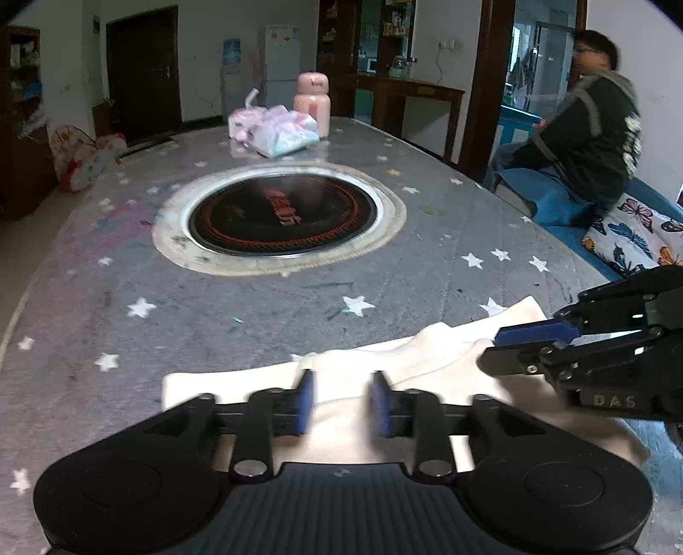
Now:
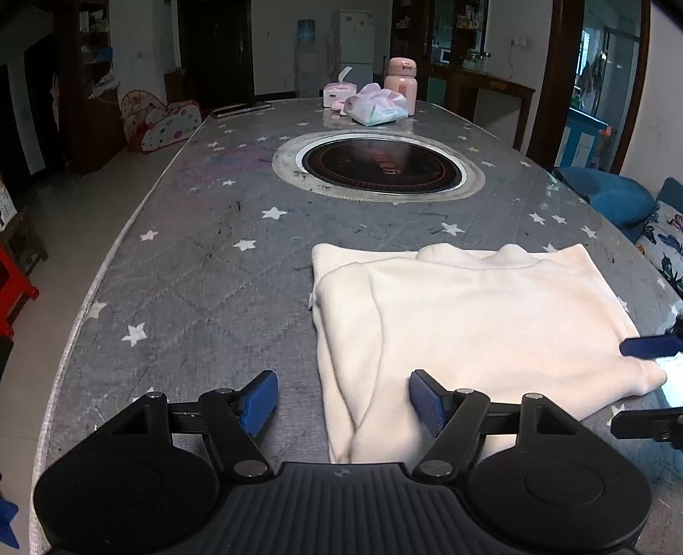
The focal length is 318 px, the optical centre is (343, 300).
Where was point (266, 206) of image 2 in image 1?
[134, 298]
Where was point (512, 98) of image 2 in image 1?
[442, 102]
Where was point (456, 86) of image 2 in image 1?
[382, 96]
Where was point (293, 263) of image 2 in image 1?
[152, 391]
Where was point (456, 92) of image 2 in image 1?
[382, 102]
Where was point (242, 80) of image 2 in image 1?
[169, 108]
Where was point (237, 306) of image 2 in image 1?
hidden
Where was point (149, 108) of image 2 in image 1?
[78, 144]
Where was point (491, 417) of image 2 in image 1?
on the gripper
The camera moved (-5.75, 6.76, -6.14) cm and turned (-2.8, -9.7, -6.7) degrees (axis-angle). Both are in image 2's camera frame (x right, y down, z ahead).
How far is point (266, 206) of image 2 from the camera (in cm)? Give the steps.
In image 1: (134, 298)
Lens distortion: too large to triangulate
Depth ≈ 32.7 cm
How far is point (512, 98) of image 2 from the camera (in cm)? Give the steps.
In image 1: (442, 102)
Lens distortion: too large to triangulate
Depth ≈ 196.3 cm
